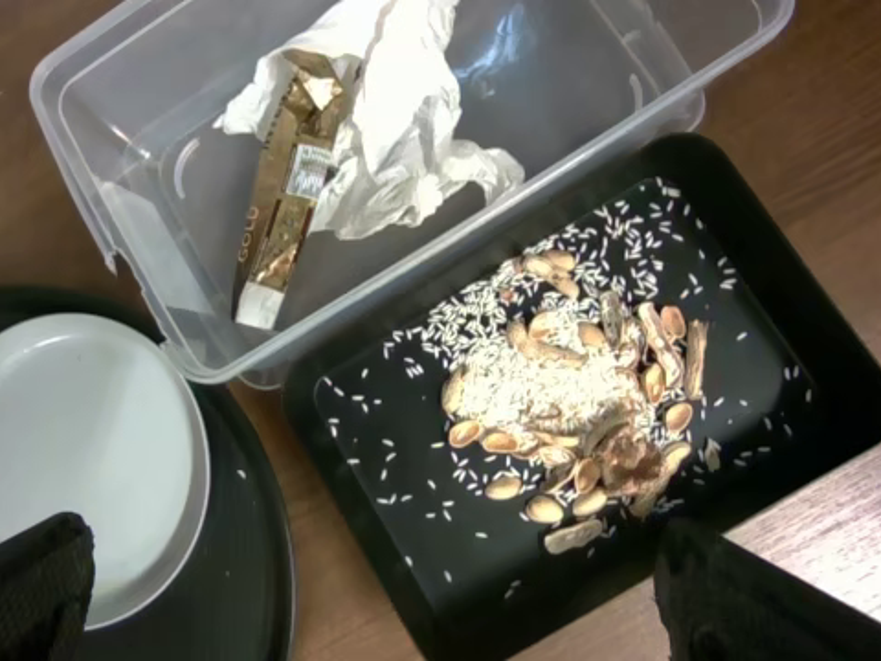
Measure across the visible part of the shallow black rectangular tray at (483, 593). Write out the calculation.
True size: about 27.2 cm
Opposite edges: (353, 530), (805, 267)
Size in pixels = sqrt((805 - 353)^2 + (530 - 267)^2) = 523 px
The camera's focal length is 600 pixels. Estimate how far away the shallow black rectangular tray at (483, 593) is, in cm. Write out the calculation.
Depth = focal length * true size / size in pixels = 600 * 27.2 / 523 = 31.2 cm
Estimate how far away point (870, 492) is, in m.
0.321
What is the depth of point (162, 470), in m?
0.363
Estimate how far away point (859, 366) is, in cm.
29.4
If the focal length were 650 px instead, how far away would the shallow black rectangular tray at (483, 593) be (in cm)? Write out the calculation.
Depth = focal length * true size / size in pixels = 650 * 27.2 / 523 = 33.8 cm
